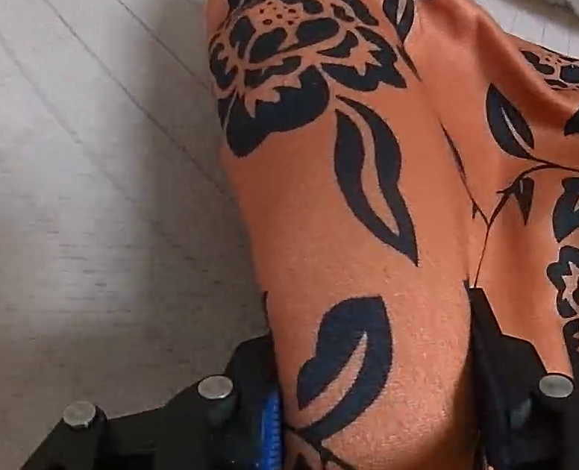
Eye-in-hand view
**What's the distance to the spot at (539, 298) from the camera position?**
0.150 m

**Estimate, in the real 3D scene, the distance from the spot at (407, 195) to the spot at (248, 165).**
0.042 m

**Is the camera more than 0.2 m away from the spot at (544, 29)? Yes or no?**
Yes

